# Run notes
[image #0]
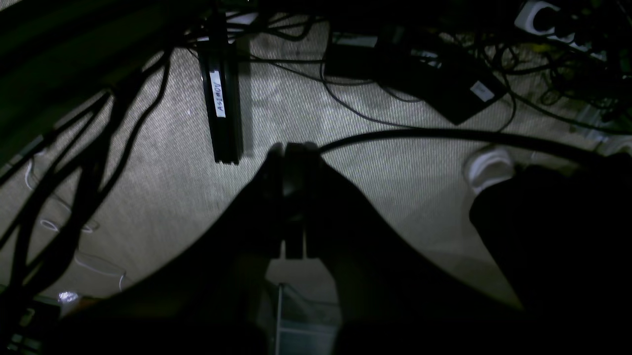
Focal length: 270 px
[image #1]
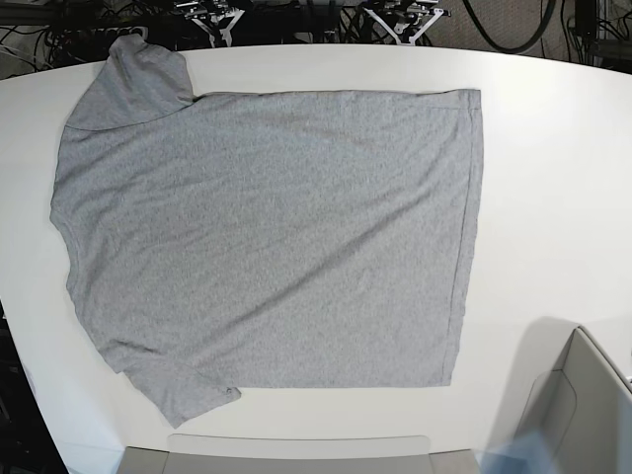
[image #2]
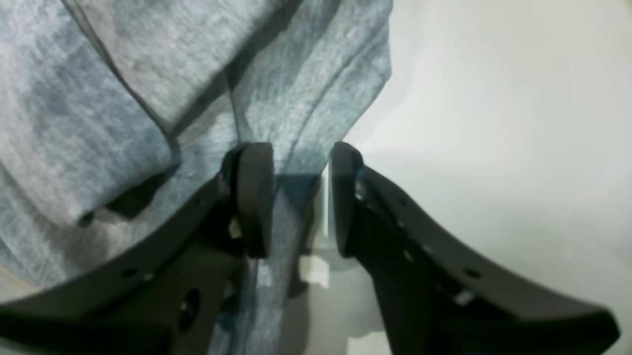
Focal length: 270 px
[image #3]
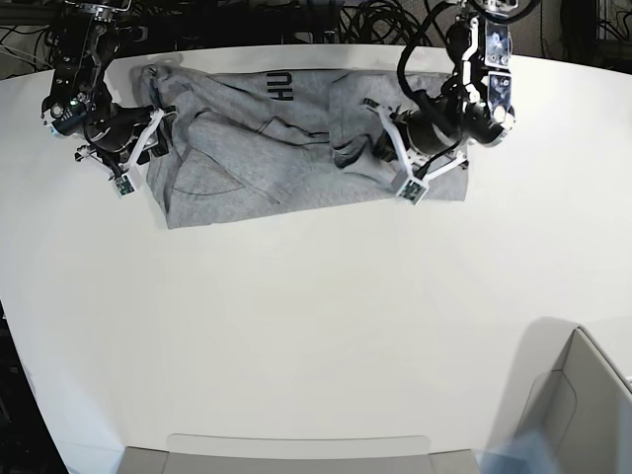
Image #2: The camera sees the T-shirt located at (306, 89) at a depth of 4.3 inches.
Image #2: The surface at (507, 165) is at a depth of 4.8 inches.
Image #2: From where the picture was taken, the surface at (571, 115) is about 4.7 inches away.
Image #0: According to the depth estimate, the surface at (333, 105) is 24.1 inches from the camera.
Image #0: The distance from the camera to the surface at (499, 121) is 23.8 inches.
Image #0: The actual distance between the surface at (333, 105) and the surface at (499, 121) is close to 14.7 inches.
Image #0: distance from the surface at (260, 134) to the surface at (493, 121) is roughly 21.2 inches
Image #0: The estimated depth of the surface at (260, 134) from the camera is 26.2 inches.
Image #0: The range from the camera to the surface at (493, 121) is 23.8 inches.
